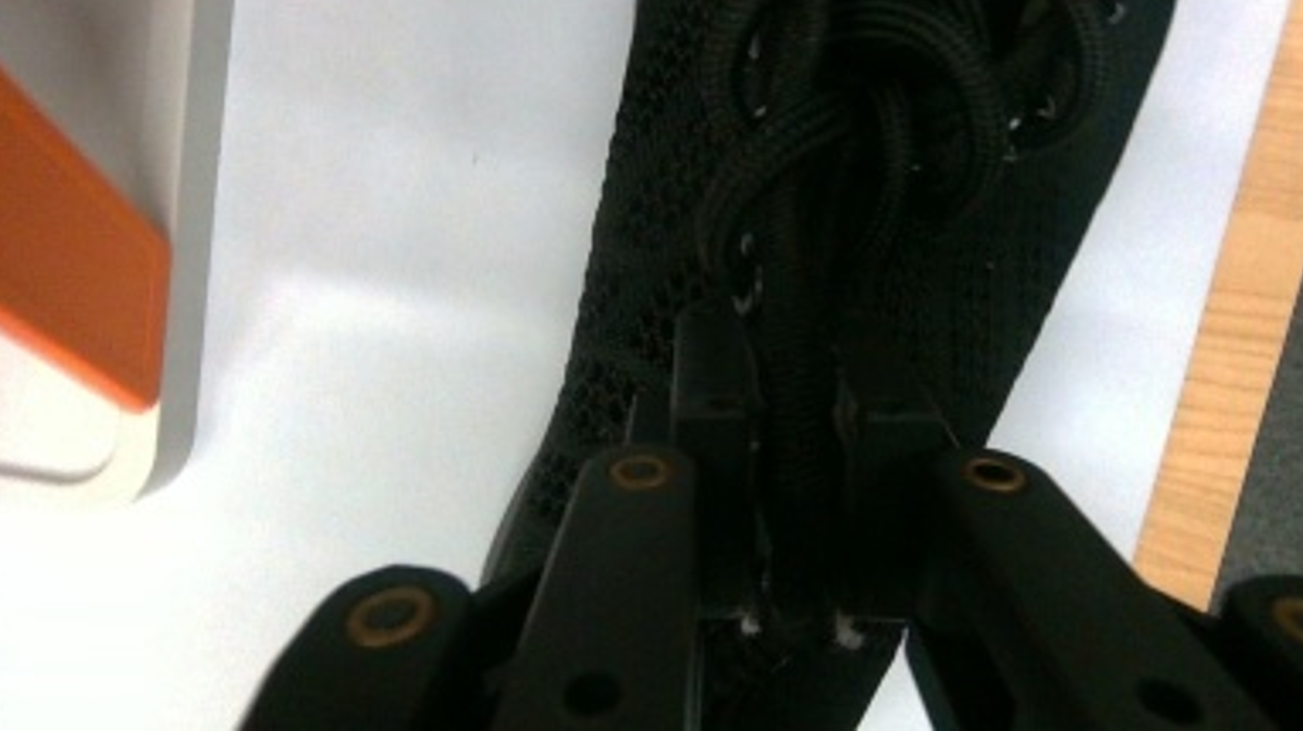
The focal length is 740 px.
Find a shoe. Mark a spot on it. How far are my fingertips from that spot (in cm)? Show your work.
Where the fingertips would meet: at (758, 365), depth: about 11.2 cm
Shoe: at (889, 73), depth: about 9.8 cm
Forward = object depth - fingertip depth = 9.8 - 11.2 = -1.4 cm
Right of the fingertips: about 1.7 cm
Down from the fingertips: about -4.0 cm
Distance = sqrt(forward^2 + right^2 + down^2) = sqrt((-1.4)^2 + 1.7^2 + (-4.0)^2) = 4.6 cm
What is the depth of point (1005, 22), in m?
0.10
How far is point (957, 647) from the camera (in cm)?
7.1
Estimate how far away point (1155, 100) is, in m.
0.17
